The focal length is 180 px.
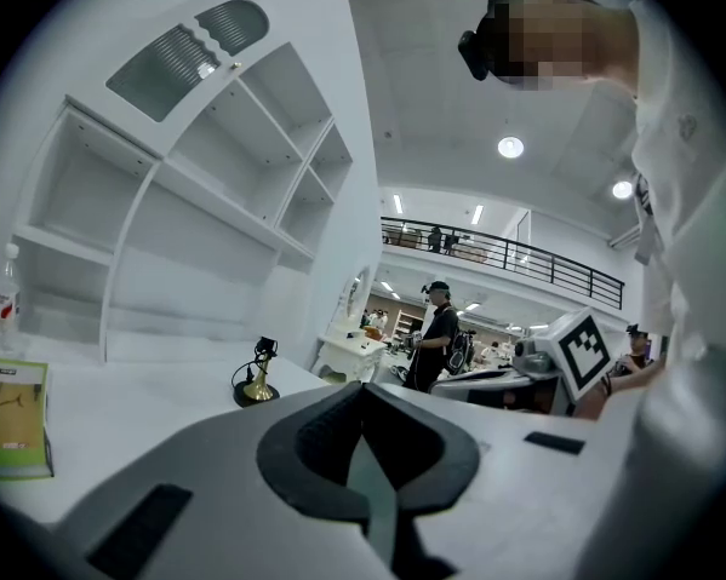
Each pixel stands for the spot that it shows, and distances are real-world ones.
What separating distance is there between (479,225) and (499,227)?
67.2 centimetres

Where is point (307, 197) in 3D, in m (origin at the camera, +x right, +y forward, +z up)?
(-0.305, 0.923, 0.509)

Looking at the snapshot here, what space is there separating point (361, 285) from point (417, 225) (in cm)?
369.2

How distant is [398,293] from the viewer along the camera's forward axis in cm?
555.0

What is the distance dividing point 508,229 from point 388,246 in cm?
393.2

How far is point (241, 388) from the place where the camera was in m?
0.420

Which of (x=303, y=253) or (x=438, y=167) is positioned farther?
(x=438, y=167)

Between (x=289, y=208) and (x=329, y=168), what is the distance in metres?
0.351

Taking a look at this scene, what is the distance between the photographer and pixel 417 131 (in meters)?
3.914

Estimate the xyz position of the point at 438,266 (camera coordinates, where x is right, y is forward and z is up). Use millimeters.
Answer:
(1869, 4361, 576)

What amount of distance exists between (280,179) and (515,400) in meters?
0.908

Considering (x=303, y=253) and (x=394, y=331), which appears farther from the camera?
(x=394, y=331)

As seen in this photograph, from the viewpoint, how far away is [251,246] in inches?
31.25

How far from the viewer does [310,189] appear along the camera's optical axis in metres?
0.837

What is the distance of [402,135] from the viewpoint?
4.165 m

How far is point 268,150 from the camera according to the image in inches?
23.64

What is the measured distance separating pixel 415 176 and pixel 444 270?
116.90 inches

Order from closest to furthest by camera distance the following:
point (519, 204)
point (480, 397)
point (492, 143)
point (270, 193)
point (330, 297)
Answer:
point (480, 397)
point (270, 193)
point (330, 297)
point (492, 143)
point (519, 204)

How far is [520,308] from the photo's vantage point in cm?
440.0

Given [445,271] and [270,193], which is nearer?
[270,193]

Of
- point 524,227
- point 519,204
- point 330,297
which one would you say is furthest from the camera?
point 524,227

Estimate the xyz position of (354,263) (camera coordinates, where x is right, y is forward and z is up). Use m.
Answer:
(-0.090, 1.925, 0.284)

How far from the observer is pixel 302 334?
18.84 inches
